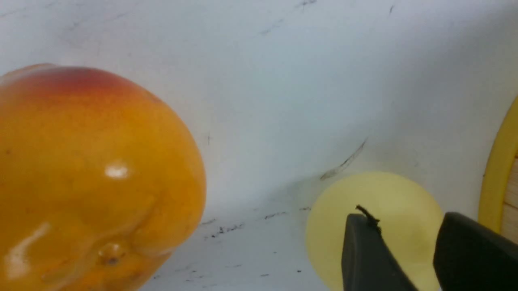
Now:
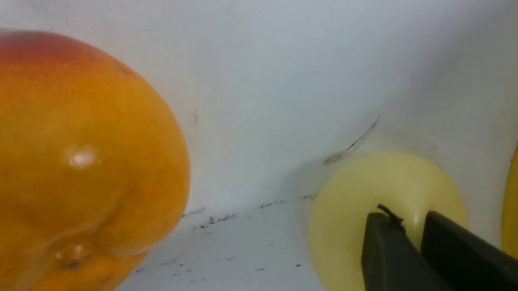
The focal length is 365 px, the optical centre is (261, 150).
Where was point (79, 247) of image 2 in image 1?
[116, 246]
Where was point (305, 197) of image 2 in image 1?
[304, 208]
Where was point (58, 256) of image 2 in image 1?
[100, 253]
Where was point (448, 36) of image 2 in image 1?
[423, 69]
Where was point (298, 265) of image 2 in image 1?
[298, 271]
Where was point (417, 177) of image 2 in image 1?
[399, 187]
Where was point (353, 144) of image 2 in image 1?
[345, 161]
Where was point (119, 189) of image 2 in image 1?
[152, 196]
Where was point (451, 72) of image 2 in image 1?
[427, 99]
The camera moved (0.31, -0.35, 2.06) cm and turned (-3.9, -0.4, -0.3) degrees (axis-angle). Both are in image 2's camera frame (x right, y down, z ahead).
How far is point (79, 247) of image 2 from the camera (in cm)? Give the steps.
Match in image 1: (116, 246)
Lens distortion: small
Corrected for the turn = (116, 246) rotated by (3.9, 0.4, 0.3) degrees = (121, 219)
Shift in x = 121 − 79 = 42 px
Pixels from centre = 121 − 261 = -140 px
Depth = (focal length × move right − pixels from centre × move ahead) ÷ shift = (365 × 0.31 − (-140) × 2.06) ÷ 42 = (113.15 − (-288.4)) ÷ 42 = 401.55 ÷ 42 = 9.6 cm
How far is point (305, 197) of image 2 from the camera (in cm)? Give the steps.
Match in image 1: (304, 208)
Lens distortion: small
Corrected for the turn = (304, 208) rotated by (3.9, 0.4, 0.3) degrees = (306, 183)
Shift in y = 183 − 197 = -14 px
Pixels from centre = 183 − 150 = 33 px
Depth = (focal length × move down − pixels from centre × move ahead) ÷ shift = (365 × (-0.35) − 33 × 2.06) ÷ (-14) = (-127.75 − 67.98) ÷ (-14) = -195.73 ÷ (-14) = 14.0 cm
